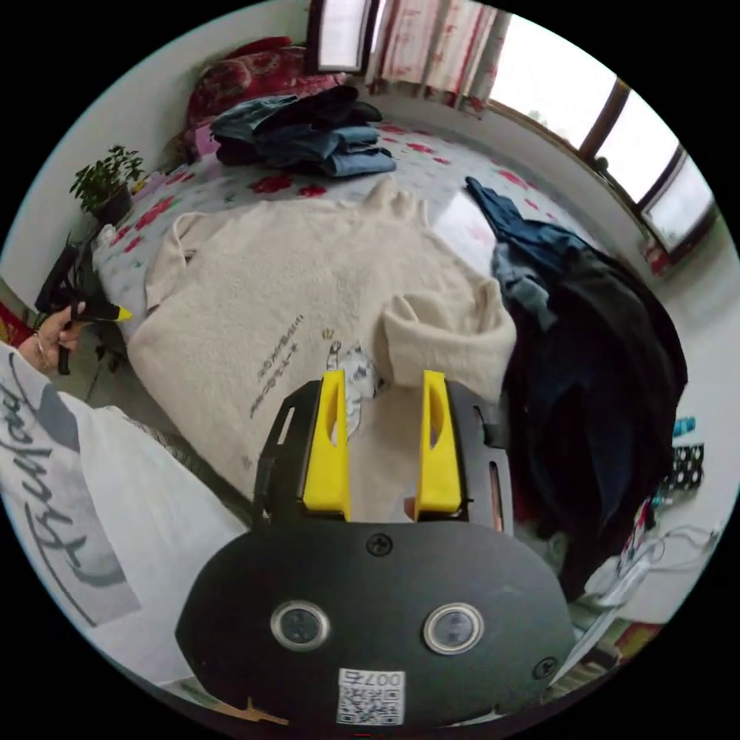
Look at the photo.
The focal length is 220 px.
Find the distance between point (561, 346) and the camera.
About 262 mm from the camera.
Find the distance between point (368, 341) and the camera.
About 331 mm from the camera.
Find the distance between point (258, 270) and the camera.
About 344 mm from the camera.
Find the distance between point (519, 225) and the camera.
About 474 mm from the camera.
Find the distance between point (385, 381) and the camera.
About 322 mm from the camera.
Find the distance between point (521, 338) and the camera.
About 355 mm from the camera.
